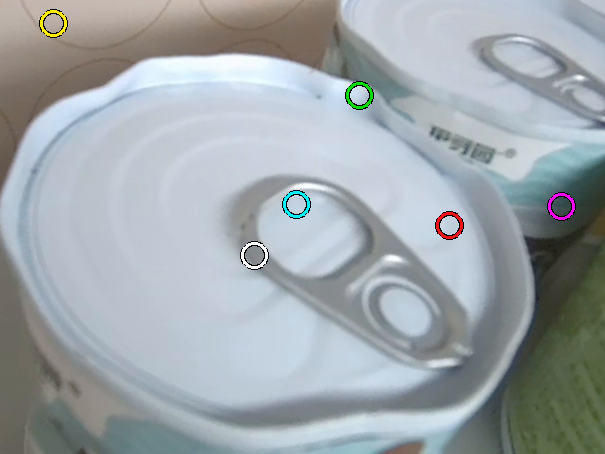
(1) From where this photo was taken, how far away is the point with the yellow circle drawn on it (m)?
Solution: 0.359
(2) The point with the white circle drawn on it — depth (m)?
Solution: 0.083
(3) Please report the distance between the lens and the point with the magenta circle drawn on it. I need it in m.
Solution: 0.137
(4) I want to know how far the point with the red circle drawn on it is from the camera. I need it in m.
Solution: 0.102
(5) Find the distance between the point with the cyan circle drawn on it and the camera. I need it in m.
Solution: 0.095
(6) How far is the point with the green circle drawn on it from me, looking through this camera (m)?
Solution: 0.115
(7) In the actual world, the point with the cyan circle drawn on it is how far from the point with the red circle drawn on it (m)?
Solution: 0.024
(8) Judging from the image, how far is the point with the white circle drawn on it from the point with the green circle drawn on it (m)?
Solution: 0.044
